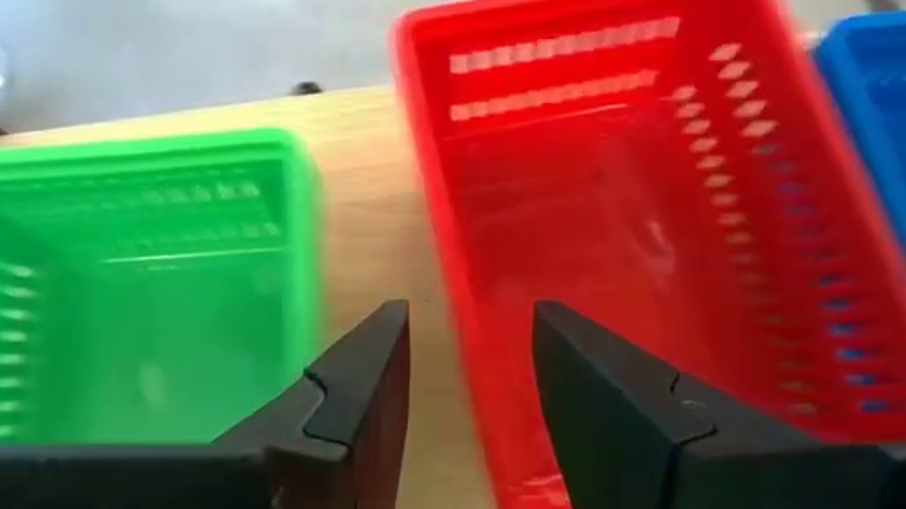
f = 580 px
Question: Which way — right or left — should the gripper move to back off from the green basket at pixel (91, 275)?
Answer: Right.

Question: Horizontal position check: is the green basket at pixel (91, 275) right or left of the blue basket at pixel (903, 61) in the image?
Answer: Left.

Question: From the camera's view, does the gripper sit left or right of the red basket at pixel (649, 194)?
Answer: Left.

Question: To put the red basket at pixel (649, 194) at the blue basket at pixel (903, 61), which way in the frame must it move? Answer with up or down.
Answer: Up.

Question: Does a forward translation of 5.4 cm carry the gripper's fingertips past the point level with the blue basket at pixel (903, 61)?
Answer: No.

